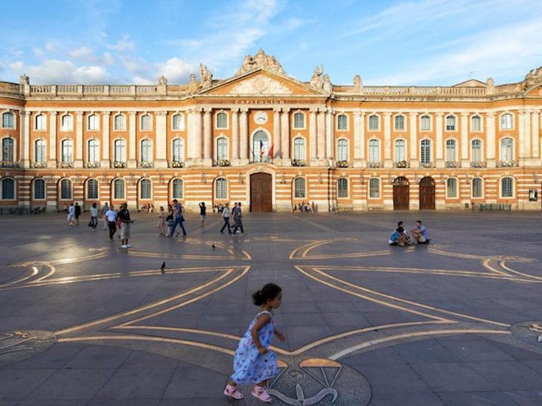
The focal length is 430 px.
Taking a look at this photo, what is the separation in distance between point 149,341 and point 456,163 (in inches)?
2057

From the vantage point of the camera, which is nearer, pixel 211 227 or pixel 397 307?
pixel 397 307

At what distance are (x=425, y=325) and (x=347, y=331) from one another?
1.32 meters

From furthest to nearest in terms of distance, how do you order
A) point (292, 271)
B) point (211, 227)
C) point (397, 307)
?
point (211, 227), point (292, 271), point (397, 307)

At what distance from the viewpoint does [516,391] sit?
4.57 m

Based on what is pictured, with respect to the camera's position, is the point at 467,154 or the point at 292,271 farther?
the point at 467,154

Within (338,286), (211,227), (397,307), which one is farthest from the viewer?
(211,227)

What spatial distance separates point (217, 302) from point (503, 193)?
5173cm

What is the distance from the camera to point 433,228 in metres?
25.3

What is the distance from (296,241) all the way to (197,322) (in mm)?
12100

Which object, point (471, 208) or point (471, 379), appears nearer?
point (471, 379)

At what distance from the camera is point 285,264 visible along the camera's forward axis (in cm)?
1287

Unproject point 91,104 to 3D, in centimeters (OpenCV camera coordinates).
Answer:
(-2146, -1183, 5066)

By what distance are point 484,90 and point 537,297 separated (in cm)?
5063

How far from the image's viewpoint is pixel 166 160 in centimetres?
5107

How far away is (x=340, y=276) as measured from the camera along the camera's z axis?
1093 centimetres

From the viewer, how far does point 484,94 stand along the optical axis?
5185 centimetres

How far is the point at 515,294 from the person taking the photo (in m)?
8.83

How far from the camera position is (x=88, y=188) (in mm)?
51053

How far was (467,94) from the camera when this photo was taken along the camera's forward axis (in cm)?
5198

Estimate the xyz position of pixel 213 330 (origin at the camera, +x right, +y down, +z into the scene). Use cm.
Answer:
(-89, 198, 667)

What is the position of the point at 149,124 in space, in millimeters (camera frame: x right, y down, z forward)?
(-14745, -9541, 51486)

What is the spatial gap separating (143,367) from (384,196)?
161ft
